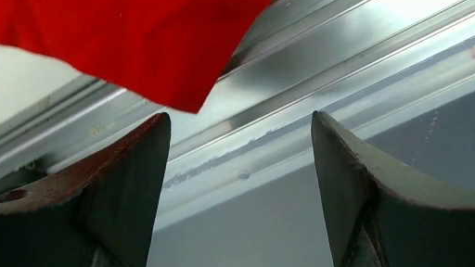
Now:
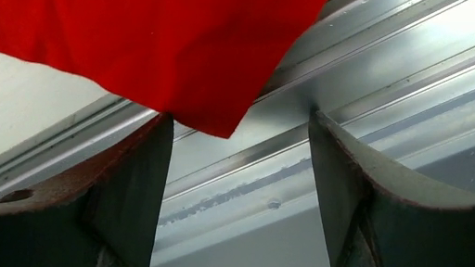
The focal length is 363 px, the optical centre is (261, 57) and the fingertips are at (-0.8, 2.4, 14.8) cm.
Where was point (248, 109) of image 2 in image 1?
[213, 86]
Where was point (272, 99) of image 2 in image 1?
[237, 75]
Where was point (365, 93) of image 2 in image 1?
[325, 67]
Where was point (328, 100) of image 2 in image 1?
[291, 75]
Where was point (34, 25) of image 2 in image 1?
[5, 8]
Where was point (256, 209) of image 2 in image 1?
[227, 180]
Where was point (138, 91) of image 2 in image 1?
[110, 71]
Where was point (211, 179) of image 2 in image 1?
[183, 154]
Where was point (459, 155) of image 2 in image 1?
[410, 122]
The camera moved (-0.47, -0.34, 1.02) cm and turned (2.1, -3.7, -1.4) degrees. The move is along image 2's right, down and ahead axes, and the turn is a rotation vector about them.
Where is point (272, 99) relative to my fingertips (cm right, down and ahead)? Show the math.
In image 1: (237, 75)
Lens distortion: small
With the camera's turn undone = (237, 75) rotated by (-2.1, 3.7, 1.4) degrees = (260, 88)
Disparity in x = 260 - 272 = -12 px
Pixels from centre = 260 - 261 = -1 px
Depth = (focal length · move right - pixels from centre · move ahead) / disparity = (363 · (-0.47) - (-1) · 1.02) / (-12) = (-170.61 - (-1.02)) / (-12) = -169.59 / (-12) = 14.1 cm
Right of the camera = (x - centre x) · depth / focal length = (272 - 261) · 14.1 / 363 = 0.4 cm
Down from the camera = (y - centre y) · depth / focal length = (99 - 57) · 14.1 / 363 = 1.6 cm
From the fingertips = (right, down, depth) - fingertips = (0.4, 1.6, 14.1) - (-0.8, 2.4, 14.8) = (1.2, -0.8, -0.7) cm
Is that point where the fingertips would close? maybe
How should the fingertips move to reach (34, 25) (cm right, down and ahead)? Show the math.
In image 1: (5, 8)
Lens distortion: small
With the camera's turn undone = (5, 8) rotated by (-2.1, 3.7, 1.4) degrees = (41, 18)
Disparity in x = 41 - 34 = 7 px, too small to triangulate
Depth by eye ≈ 12.9 cm
Right of the camera = (x - centre x) · depth / focal length = (34 - 261) · 12.9 / 363 = -8.1 cm
Down from the camera = (y - centre y) · depth / focal length = (25 - 57) · 12.9 / 363 = -1.1 cm
From the fingertips = (right, down, depth) - fingertips = (-8.1, -1.1, 12.9) - (-0.8, 2.4, 14.8) = (-7.3, -3.5, -1.9) cm
Is that point where the fingertips would close? no
